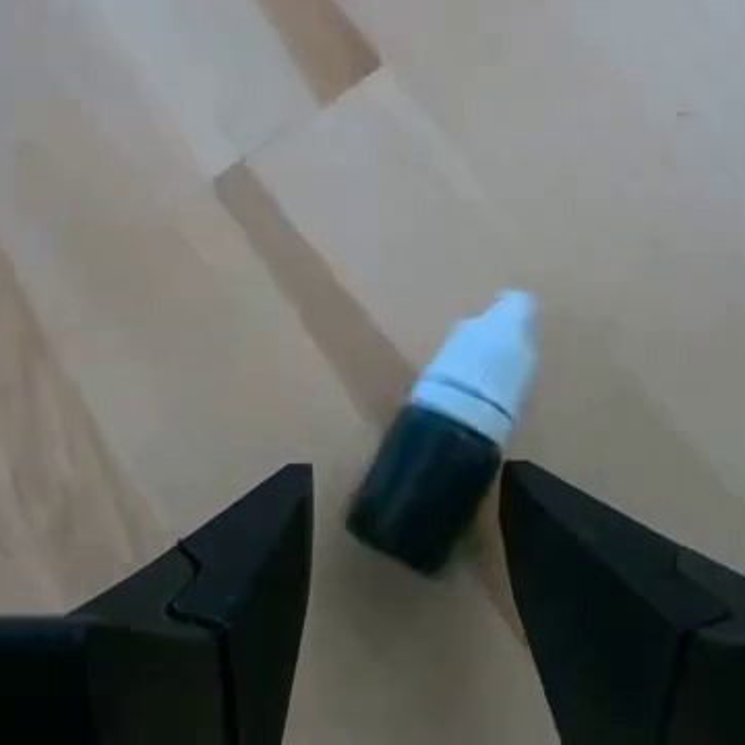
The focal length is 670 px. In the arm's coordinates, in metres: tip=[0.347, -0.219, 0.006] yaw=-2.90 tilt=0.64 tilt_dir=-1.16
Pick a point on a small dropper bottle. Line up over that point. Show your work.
Small dropper bottle: at (425, 485)
Spot straight below the gripper: (411, 496)
Error right in the image ≈ 0.002 m
Error up in the image ≈ 0.000 m
Image right, in the arm's axes = (cos(yaw), sin(yaw)) = (cos(-2.90), sin(-2.90)) = (-0.971, -0.239)
Image up, in the arm's axes = (-sin(yaw), cos(yaw)) = (0.239, -0.971)
Move = error right × image right + error up × image up = 0.002 × (-0.971, -0.239) + 0.000 × (0.239, -0.971) = (-0.002, 0.000) m
Goal = tip + move = (0.347, -0.219) + (-0.002, 0.000) = (0.345, -0.219) m
Distance to move = √((-0.002)² + 0.000²) = 0.002 m
Lined up before moving (within 0.02 m)? 0.002 < 0.02, so yes
